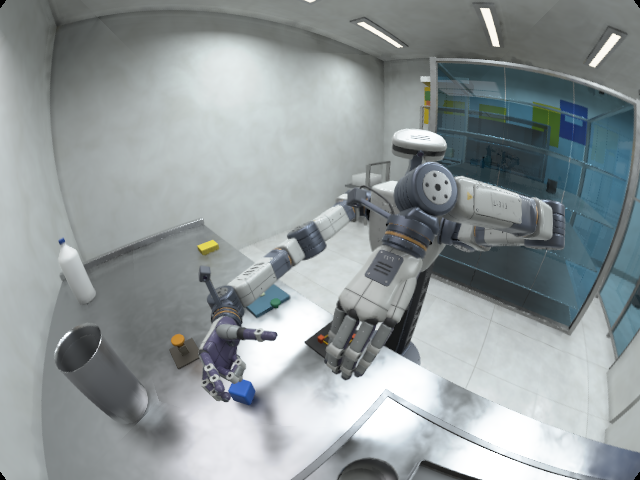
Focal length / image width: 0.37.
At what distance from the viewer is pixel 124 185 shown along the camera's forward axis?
5.725 ft

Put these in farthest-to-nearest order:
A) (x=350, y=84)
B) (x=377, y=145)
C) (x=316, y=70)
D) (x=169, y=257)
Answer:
(x=377, y=145) > (x=350, y=84) > (x=316, y=70) > (x=169, y=257)

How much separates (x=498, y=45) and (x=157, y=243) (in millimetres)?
4456

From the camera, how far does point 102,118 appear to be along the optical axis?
1343 millimetres

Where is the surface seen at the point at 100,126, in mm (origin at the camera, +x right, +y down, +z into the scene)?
(-2046, -1058, 1358)

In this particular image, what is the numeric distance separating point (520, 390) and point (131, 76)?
4.203m

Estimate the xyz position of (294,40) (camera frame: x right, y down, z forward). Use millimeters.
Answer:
(-352, -2750, 2462)

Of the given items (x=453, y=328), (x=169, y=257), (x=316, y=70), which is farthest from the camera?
(x=316, y=70)

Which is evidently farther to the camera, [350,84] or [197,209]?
[350,84]

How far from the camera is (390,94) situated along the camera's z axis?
13.589 ft

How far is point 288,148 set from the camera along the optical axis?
308.3 centimetres

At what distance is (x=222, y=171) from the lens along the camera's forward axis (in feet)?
8.266

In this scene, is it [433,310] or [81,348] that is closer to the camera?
[81,348]

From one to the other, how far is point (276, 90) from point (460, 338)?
132.93 inches

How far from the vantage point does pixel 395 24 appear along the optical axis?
84.19 inches

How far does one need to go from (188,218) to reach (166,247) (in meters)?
1.337

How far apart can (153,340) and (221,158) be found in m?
2.309

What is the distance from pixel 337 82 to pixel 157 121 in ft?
9.120

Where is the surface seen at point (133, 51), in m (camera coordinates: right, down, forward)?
(-1.806, -1.826, 1.263)

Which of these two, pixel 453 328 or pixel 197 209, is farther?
pixel 197 209

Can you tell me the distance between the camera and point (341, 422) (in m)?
0.429

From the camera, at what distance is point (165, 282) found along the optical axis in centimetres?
90.7

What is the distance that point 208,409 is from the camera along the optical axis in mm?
437
